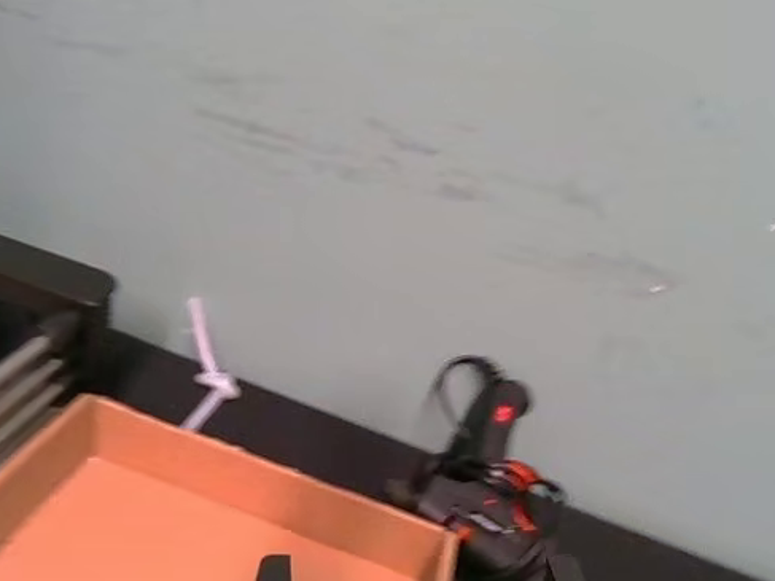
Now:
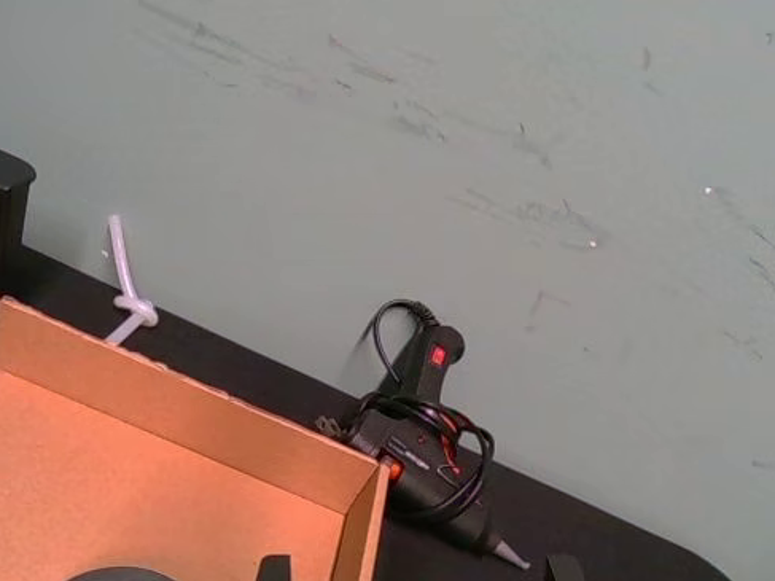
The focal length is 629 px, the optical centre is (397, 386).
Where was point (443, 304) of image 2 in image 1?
[506, 357]
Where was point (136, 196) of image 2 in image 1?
[210, 279]
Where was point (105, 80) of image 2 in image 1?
[175, 180]
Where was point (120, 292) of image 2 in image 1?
[201, 368]
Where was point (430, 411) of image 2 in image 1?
[496, 472]
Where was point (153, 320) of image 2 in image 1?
[233, 393]
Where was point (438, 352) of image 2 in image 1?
[503, 409]
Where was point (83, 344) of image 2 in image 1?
[168, 434]
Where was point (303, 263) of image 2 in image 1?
[367, 328]
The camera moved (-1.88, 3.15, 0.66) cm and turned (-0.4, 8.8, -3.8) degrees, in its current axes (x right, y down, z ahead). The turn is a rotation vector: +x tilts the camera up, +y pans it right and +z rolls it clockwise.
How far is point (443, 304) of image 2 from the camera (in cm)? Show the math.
Same point in image 1: (506, 357)
Lens distortion: small
Without the rotation = (506, 357) rotated by (0.4, -8.8, 3.8) degrees = (410, 357)
Disparity in y = 357 - 304 = 53 px
Pixels from centre = 357 - 386 = -29 px
Depth = (focal length · move down - pixels from centre · move ahead) / disparity = (629 · 3.15 - (-29) · 0.66) / 53 = (1981.35 - (-19.14)) / 53 = 2000.49 / 53 = 37.7 cm
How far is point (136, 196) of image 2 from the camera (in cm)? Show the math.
Same point in image 1: (210, 279)
Lens distortion: small
Without the rotation = (210, 279) rotated by (0.4, -8.8, 3.8) degrees = (107, 252)
Disparity in y = 252 - 196 = 56 px
Pixels from centre = 252 - 386 = -134 px
Depth = (focal length · move down - pixels from centre · move ahead) / disparity = (629 · 3.15 - (-134) · 0.66) / 56 = (1981.35 - (-88.44)) / 56 = 2069.79 / 56 = 37.0 cm
